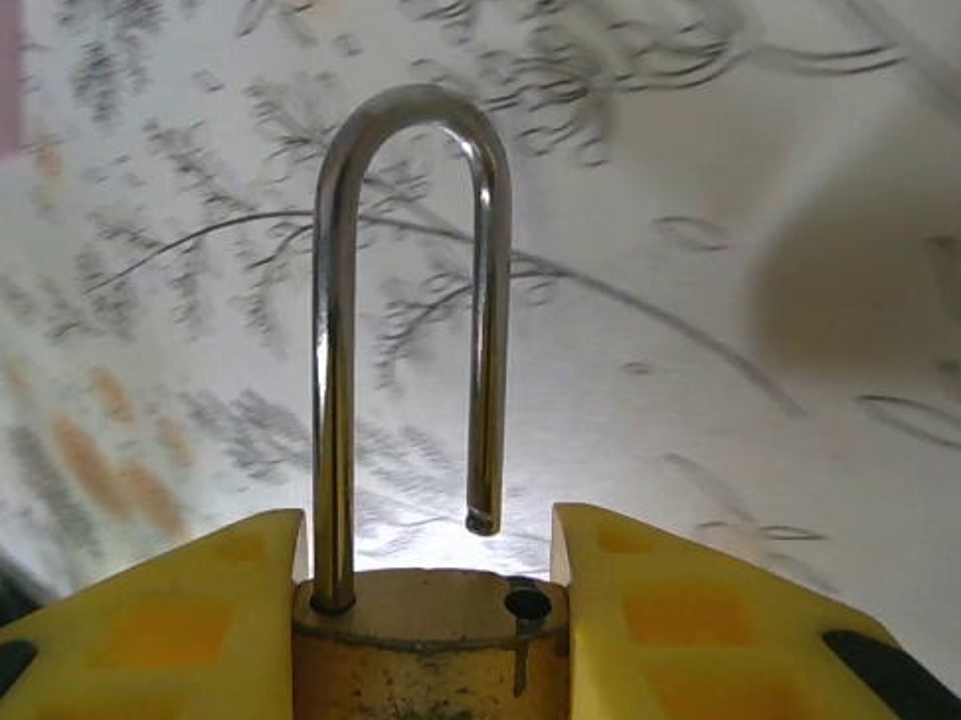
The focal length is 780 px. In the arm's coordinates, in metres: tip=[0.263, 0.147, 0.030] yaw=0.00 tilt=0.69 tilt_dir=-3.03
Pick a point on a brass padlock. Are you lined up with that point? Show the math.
Brass padlock: pixel (400, 645)
Where the gripper would land, going straight down: (426, 548)
Gap right in the picture ≈ 0.009 m, ignoring height (the point only appears left of the landing spot because of the viewpoint)
Gap up in the picture ≈ 0.009 m, ignoring height (the point only appears below the landing spot because of the viewpoint)
Picture right, in the arm's axes = (cos(yaw), sin(yaw)) = (cos(0.00), sin(0.00)) = (1.000, 0.000)
Picture up, in the arm's axes = (-sin(yaw), cos(yaw)) = (0.000, 1.000)
Move = gap right * picture right + gap up * picture up = 0.009 * (1.000, 0.000) + 0.009 * (0.000, 1.000) = (0.009, 0.009) m
New position = tip + move = (0.263, 0.147) + (0.009, 0.009) = (0.272, 0.156) m
Length of the move = sqrt(0.009^2 + 0.009^2) = 0.013 m
Lined up (within 0.02 m)? 0.013 < 0.02, so yes
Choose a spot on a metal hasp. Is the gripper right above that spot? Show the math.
Metal hasp: pixel (400, 107)
Where the gripper would land, going straight down: (426, 548)
Gap right in the picture ≈ -0.009 m
Gap up in the picture ≈ 0.052 m
Picture right, in the arm's axes = (cos(yaw), sin(yaw)) = (cos(0.00), sin(0.00)) = (1.000, 0.000)
Picture up, in the arm's axes = (-sin(yaw), cos(yaw)) = (0.000, 1.000)
Move = gap right * picture right + gap up * picture up = -0.009 * (1.000, 0.000) + 0.052 * (0.000, 1.000) = (-0.009, 0.052) m
New position = tip + move = (0.263, 0.147) + (-0.009, 0.052) = (0.254, 0.199) m
Length of the move = sqrt((-0.009)^2 + 0.052^2) = 0.053 m
Lined up (within 0.02 m)? 0.053 >= 0.02, so no
